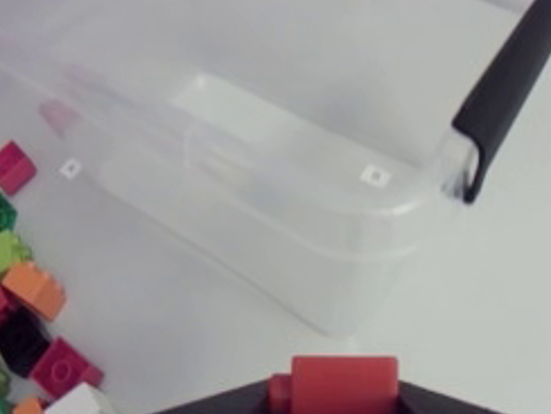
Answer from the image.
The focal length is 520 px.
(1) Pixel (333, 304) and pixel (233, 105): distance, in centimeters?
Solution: 21.2 centimetres
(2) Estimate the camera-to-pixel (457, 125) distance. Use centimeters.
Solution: 13.7 centimetres
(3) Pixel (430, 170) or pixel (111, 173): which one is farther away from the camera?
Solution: Pixel (111, 173)
